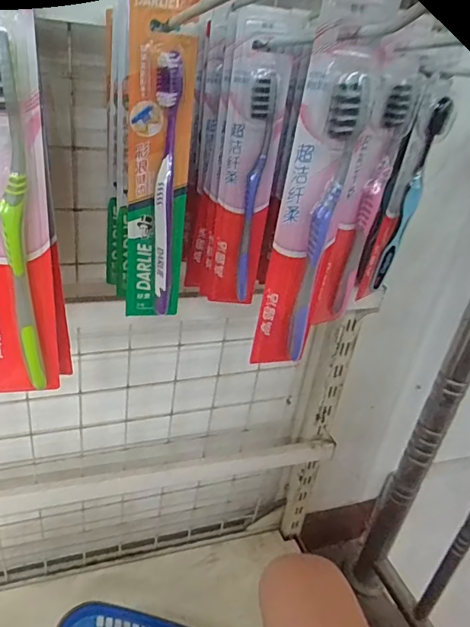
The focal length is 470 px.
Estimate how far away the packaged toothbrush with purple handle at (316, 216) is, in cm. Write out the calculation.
Edges: (351, 39), (282, 362)
True span ≈ 20.0 cm
Apparent span = √((351 − 282)² + (362 − 39)²) = 330 px
Depth = focal length × true span ÷ apparent span = 470 × 20.0 ÷ 330 = 28.5 cm
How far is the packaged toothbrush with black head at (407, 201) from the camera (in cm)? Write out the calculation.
Edges: (448, 77), (360, 299)
True span ≈ 21.5 cm
Apparent span = √((448 − 360)² + (299 − 77)²) = 239 px
Depth = focal length × true span ÷ apparent span = 470 × 21.5 ÷ 239 = 42.3 cm
